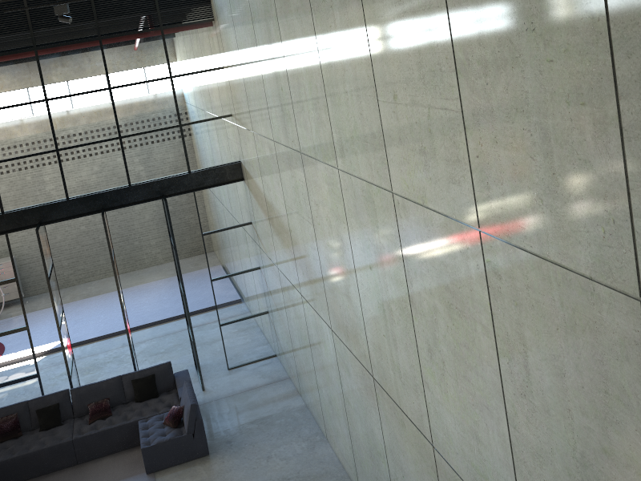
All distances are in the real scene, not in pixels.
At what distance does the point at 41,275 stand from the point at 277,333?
9809 mm

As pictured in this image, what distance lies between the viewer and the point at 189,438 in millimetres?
11075

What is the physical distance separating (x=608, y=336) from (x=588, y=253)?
0.41 metres

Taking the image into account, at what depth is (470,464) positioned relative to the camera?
581cm

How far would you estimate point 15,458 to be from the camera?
11.2 m

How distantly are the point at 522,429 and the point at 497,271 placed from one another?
1.04m

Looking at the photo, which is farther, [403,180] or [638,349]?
[403,180]

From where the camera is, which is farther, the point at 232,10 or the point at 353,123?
the point at 232,10

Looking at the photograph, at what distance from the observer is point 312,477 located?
407 inches

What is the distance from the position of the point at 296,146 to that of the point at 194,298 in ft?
31.8

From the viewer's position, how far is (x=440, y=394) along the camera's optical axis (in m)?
6.05

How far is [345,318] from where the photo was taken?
8.36 m

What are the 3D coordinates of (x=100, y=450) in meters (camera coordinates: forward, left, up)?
(11.61, 3.45, -3.23)

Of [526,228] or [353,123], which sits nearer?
[526,228]

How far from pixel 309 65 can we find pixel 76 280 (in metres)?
15.1

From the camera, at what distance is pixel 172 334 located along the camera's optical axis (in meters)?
15.9

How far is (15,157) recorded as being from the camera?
1174 cm

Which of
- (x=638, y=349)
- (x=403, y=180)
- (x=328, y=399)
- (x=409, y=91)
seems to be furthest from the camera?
(x=328, y=399)

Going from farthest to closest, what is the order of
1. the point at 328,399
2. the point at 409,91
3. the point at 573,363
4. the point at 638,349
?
the point at 328,399
the point at 409,91
the point at 573,363
the point at 638,349

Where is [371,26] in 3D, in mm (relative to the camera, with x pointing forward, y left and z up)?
(5375, -407, 1676)

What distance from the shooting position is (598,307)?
362cm

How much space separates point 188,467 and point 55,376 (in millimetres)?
5129

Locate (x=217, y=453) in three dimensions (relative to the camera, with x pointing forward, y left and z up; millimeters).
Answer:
(11260, 1563, -3153)
